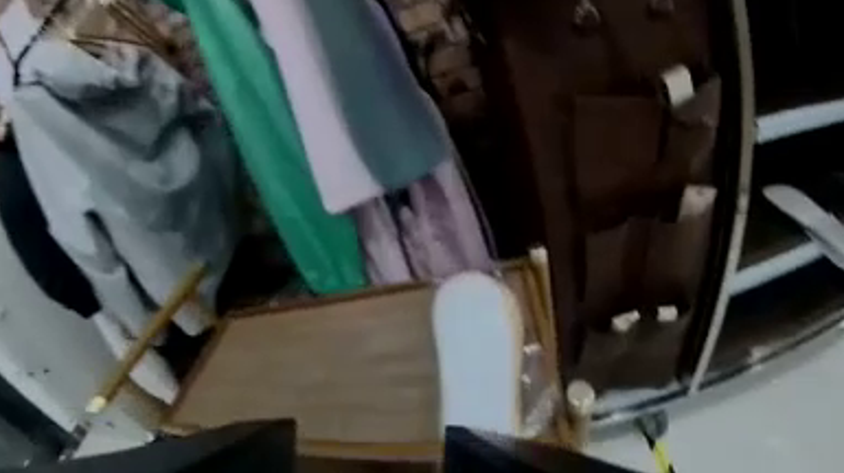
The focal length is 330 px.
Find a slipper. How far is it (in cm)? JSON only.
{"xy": [474, 355], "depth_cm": 37.5}
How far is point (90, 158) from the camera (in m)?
0.569
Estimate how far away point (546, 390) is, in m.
0.316
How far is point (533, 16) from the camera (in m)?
0.311
